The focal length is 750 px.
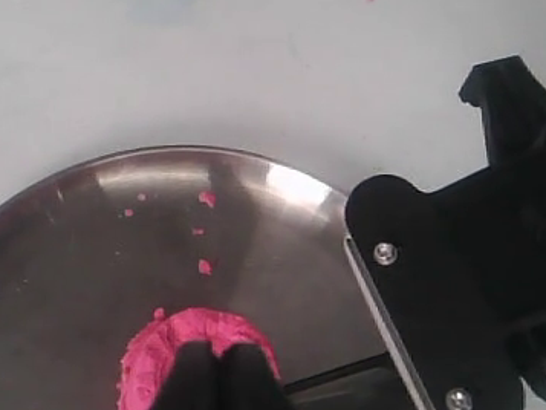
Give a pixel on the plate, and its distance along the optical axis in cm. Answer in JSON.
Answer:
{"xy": [205, 265], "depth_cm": 37.5}

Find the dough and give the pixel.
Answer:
(155,377)

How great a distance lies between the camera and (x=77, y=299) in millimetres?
354

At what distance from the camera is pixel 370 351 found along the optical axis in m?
0.361

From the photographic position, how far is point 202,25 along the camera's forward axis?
0.469 meters

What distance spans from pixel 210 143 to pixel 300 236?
7.6 cm

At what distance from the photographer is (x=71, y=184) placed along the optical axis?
37.6 centimetres

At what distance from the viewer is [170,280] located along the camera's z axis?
0.368 m

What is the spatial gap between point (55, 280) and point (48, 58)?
0.156 metres

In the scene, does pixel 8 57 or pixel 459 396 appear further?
pixel 8 57

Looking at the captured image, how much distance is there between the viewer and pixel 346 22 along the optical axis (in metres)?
0.481

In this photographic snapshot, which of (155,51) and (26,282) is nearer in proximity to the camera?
(26,282)

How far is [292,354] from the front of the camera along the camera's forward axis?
0.358m

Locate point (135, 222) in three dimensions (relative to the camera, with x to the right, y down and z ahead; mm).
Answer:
(-70, 9, 379)

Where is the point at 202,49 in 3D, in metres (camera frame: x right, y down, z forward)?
(-0.043, -0.095, 0.458)

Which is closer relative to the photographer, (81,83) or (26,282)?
(26,282)

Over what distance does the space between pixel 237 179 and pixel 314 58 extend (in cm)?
10.9

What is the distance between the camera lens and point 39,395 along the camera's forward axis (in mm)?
328

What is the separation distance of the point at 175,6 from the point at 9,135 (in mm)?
139
